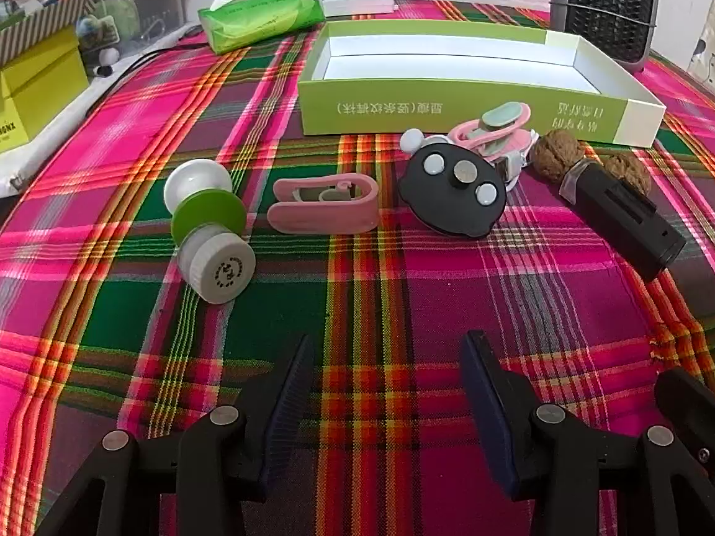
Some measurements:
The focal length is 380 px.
Question: Relative to the black round disc, is the grey fan heater on the left or the right in the image?
Answer: Right

Question: Is the pink clip too big across to fit between gripper fingers set to 40 mm? (yes/no)
Answer: No

Question: Would a person carrying the grey fan heater over to the green-and-white spool have to move it toward the right or the left side of the photo?
Answer: Left

Question: Is the grey fan heater closer to the camera or farther from it than the pink clip?
Answer: Farther

Question: left or right: which way does the green tissue pack go to reach the black round disc?
Answer: Right

Question: The green-and-white spool is fixed in place; which horizontal direction should the pink clip be shifted to reach it?
Answer: Left

Question: Is the green-and-white spool to the right of the power strip or to the left of it, in the image?
Answer: Left

